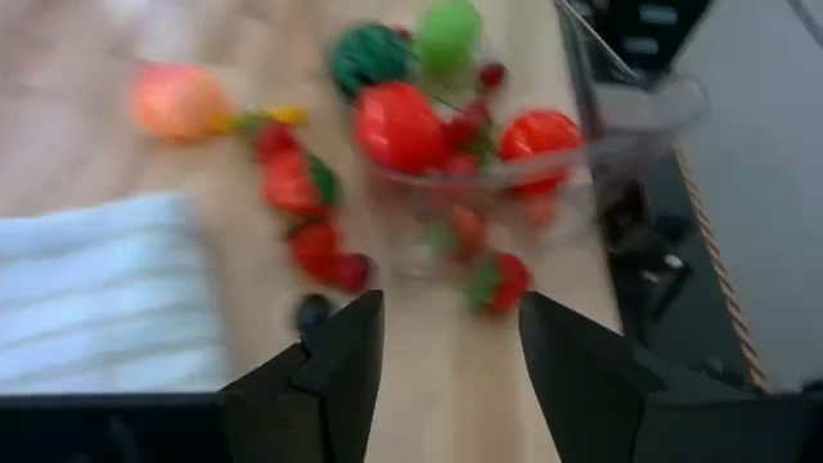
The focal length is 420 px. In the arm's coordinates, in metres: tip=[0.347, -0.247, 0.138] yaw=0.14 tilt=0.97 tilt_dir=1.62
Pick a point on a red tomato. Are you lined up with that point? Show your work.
Red tomato: pixel (399, 134)
Spot straight below the gripper: (402, 417)
Offset right in the image ≈ -0.011 m
Offset up in the image ≈ 0.145 m
Image right, in the arm's axes = (cos(yaw), sin(yaw)) = (cos(0.14), sin(0.14)) = (0.990, 0.140)
Image up, in the arm's axes = (-sin(yaw), cos(yaw)) = (-0.140, 0.990)
Move = offset right * image right + offset up * image up = -0.011 * (0.990, 0.140) + 0.145 * (-0.140, 0.990) = (-0.031, 0.142) m
Goal = tip + move = (0.347, -0.247) + (-0.031, 0.142) = (0.316, -0.105) m
Length of the move = sqrt((-0.031)^2 + 0.142^2) = 0.145 m
Lined up (within 0.02 m)? 0.145 >= 0.02, so no
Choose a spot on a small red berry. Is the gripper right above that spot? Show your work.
Small red berry: pixel (352, 265)
Spot straight below the gripper: (402, 417)
Offset right in the image ≈ -0.033 m
Offset up in the image ≈ 0.077 m
Image right, in the arm's axes = (cos(yaw), sin(yaw)) = (cos(0.14), sin(0.14)) = (0.990, 0.140)
Image up, in the arm's axes = (-sin(yaw), cos(yaw)) = (-0.140, 0.990)
Move = offset right * image right + offset up * image up = -0.033 * (0.990, 0.140) + 0.077 * (-0.140, 0.990) = (-0.043, 0.072) m
Goal = tip + move = (0.347, -0.247) + (-0.043, 0.072) = (0.304, -0.175) m
Length of the move = sqrt((-0.043)^2 + 0.072^2) = 0.084 m
Lined up (within 0.02 m)? 0.084 >= 0.02, so no
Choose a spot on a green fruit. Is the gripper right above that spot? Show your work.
Green fruit: pixel (446, 39)
Spot straight below the gripper: (402, 417)
Offset right in the image ≈ 0.025 m
Offset up in the image ≈ 0.269 m
Image right, in the arm's axes = (cos(yaw), sin(yaw)) = (cos(0.14), sin(0.14)) = (0.990, 0.140)
Image up, in the arm's axes = (-sin(yaw), cos(yaw)) = (-0.140, 0.990)
Move = offset right * image right + offset up * image up = 0.025 * (0.990, 0.140) + 0.269 * (-0.140, 0.990) = (-0.013, 0.270) m
Goal = tip + move = (0.347, -0.247) + (-0.013, 0.270) = (0.334, 0.023) m
Length of the move = sqrt((-0.013)^2 + 0.270^2) = 0.270 m
Lined up (within 0.02 m)? 0.270 >= 0.02, so no
